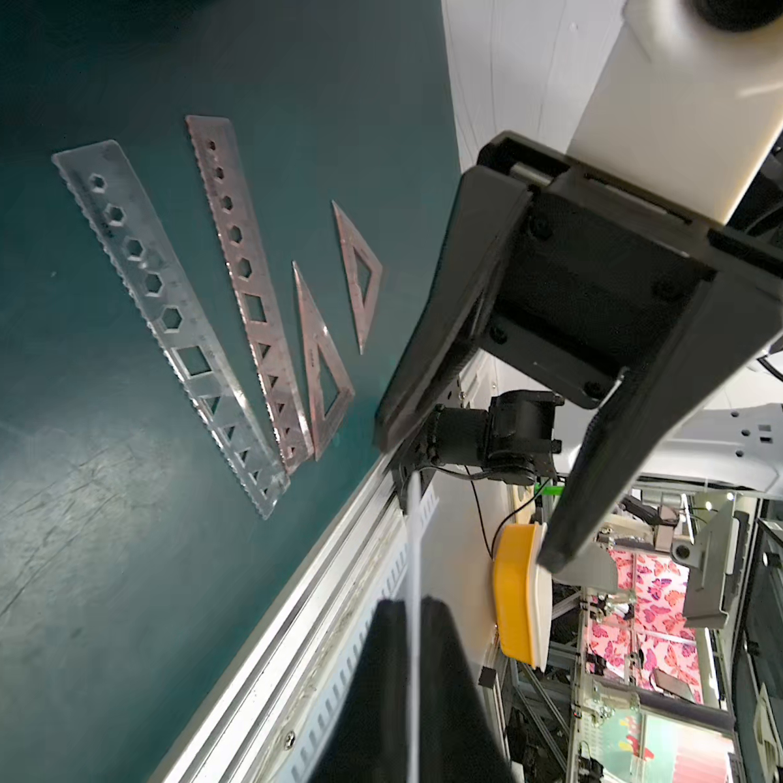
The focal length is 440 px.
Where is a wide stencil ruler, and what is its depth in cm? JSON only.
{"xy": [97, 172], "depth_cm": 18.9}
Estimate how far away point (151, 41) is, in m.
0.210
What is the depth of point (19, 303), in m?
0.165
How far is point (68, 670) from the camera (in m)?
0.181
